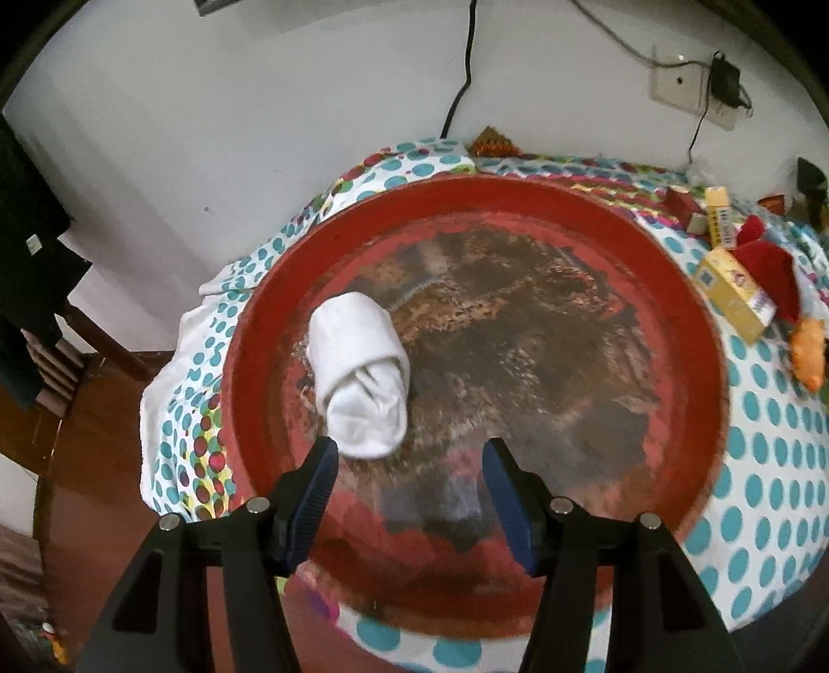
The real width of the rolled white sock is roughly 49 mm.
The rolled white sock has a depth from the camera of 150 mm.
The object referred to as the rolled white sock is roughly 87 mm long.
